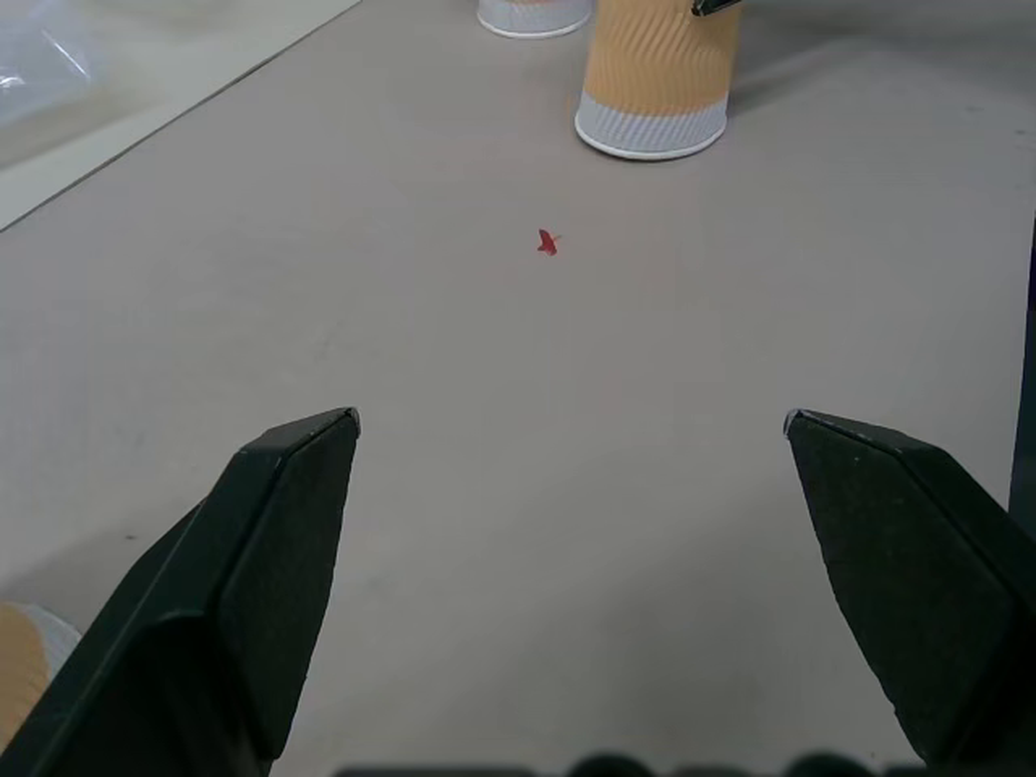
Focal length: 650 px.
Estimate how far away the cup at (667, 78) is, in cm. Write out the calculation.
True size ≈ 6.4 cm
Edges: (587, 67), (728, 87)
Size in pixels = √((728 - 587)² + (87 - 67)²) = 142 px
Depth = focal length × true size / size in pixels = 650 × 6.4 / 142 = 29.3 cm
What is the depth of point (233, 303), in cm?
25.3
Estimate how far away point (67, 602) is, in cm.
18.5
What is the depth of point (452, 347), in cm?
23.5
